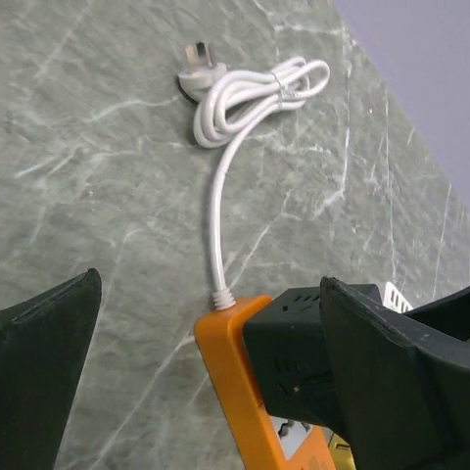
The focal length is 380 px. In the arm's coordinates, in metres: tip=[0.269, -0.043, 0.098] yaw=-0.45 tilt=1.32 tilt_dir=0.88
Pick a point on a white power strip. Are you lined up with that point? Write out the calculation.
White power strip: pixel (396, 301)
Spot straight below the gripper: (103, 307)
Offset right in the image ≈ 0.288 m
Offset up in the image ≈ 0.037 m
Image right, in the arm's axes = (cos(yaw), sin(yaw)) = (cos(-0.45), sin(-0.45)) = (0.900, -0.435)
Image up, in the arm's axes = (-sin(yaw), cos(yaw)) = (0.435, 0.900)
Move = offset right × image right + offset up × image up = 0.288 × (0.900, -0.435) + 0.037 × (0.435, 0.900) = (0.275, -0.092) m
Goal = tip + move = (0.269, -0.043) + (0.275, -0.092) = (0.544, -0.135) m
Distance to move = √(0.275² + (-0.092)²) = 0.290 m
Lined up (within 0.02 m)? 0.290 ≥ 0.02, so no
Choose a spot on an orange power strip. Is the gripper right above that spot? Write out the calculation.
Orange power strip: pixel (219, 328)
Spot straight below the gripper: (103, 307)
Offset right in the image ≈ 0.063 m
Offset up in the image ≈ -0.008 m
Image right, in the arm's axes = (cos(yaw), sin(yaw)) = (cos(-0.45), sin(-0.45)) = (0.900, -0.435)
Image up, in the arm's axes = (-sin(yaw), cos(yaw)) = (0.435, 0.900)
Move = offset right × image right + offset up × image up = 0.063 × (0.900, -0.435) + (-0.008) × (0.435, 0.900) = (0.053, -0.035) m
Goal = tip + move = (0.269, -0.043) + (0.053, -0.035) = (0.322, -0.078) m
Distance to move = √(0.053² + (-0.035)²) = 0.064 m
Lined up (within 0.02 m)? 0.064 ≥ 0.02, so no
